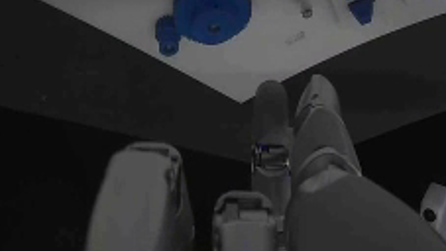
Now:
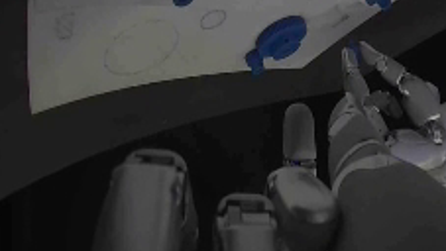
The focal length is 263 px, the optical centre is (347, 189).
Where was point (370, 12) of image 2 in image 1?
[335, 45]
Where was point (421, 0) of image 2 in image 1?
[397, 58]
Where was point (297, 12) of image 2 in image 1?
out of view
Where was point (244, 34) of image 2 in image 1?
out of view
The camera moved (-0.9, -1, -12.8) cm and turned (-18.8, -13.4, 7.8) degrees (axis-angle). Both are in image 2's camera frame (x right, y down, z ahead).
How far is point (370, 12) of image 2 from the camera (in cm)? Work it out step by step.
In image 1: (335, 45)
Lens distortion: too large to triangulate
Depth ≈ 33.8 cm
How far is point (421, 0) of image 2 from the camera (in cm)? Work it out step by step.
In image 1: (397, 58)
Lens distortion: too large to triangulate
Depth ≈ 38.6 cm
